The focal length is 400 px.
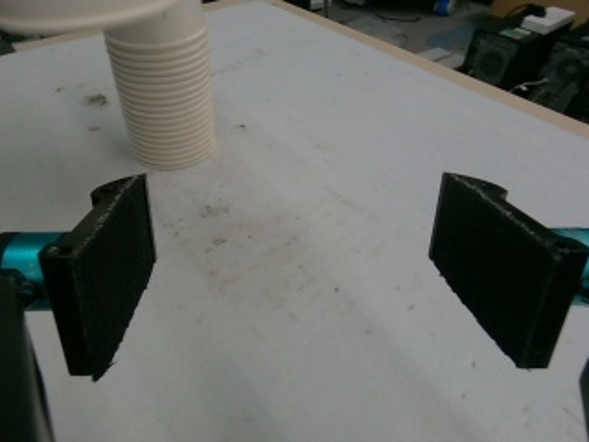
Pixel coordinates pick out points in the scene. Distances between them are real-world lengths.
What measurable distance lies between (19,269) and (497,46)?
168.1 centimetres

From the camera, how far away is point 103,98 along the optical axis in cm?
39.5

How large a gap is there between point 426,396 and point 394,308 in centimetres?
5.2

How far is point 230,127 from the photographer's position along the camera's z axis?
36.9 centimetres

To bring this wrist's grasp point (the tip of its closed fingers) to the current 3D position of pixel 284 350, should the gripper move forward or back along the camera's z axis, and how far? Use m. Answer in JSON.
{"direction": "forward", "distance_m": 0.103}

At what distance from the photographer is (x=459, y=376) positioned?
0.214 metres

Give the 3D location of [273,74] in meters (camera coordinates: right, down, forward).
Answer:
(-0.025, -0.167, 0.455)

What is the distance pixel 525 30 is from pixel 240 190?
1.545 metres

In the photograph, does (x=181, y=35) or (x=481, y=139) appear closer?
(x=181, y=35)

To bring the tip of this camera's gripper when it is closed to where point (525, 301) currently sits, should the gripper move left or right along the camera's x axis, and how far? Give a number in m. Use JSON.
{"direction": "right", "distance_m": 0.045}

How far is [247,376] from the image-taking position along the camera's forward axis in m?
0.204

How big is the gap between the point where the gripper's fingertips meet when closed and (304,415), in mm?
118

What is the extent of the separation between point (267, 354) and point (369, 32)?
2.638m

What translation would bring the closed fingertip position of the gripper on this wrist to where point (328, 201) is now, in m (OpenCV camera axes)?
(0.026, -0.021, 0.192)

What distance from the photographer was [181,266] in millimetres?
250

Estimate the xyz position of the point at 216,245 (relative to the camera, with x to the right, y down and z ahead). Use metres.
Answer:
(-0.053, 0.017, 0.264)

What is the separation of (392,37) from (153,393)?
2650mm

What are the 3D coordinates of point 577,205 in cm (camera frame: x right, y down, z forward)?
(21.3, -1.2, 32.0)

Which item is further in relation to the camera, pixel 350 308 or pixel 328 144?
pixel 328 144

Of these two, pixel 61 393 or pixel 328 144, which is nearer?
pixel 61 393

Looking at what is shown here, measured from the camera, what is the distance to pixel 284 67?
46.9cm

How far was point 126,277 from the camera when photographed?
90 mm

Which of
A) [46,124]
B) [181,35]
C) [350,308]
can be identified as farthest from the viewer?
[46,124]

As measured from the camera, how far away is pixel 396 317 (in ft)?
0.775

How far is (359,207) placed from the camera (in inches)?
11.89

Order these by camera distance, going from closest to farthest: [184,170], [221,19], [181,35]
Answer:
[181,35] → [184,170] → [221,19]

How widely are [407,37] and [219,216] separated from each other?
256.2 cm
